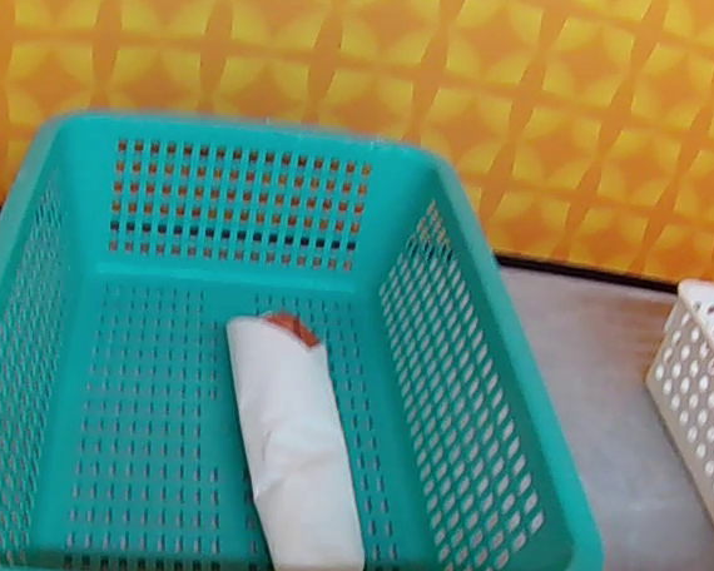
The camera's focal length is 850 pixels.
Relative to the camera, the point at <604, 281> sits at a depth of 71.8 cm.
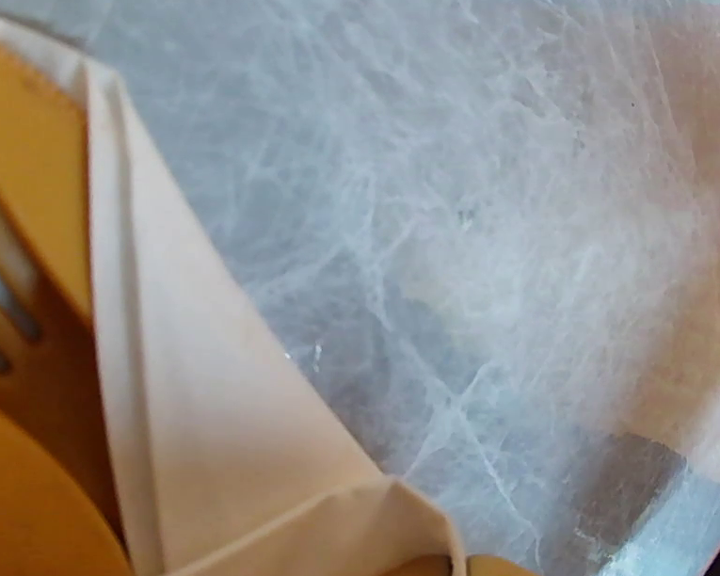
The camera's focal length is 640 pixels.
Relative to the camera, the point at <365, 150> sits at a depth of 7.8 cm.
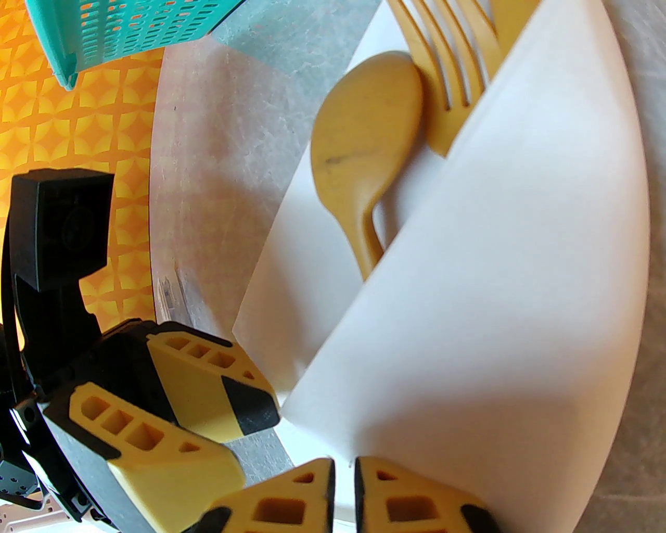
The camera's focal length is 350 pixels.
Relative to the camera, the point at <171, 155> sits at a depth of 28.3 cm.
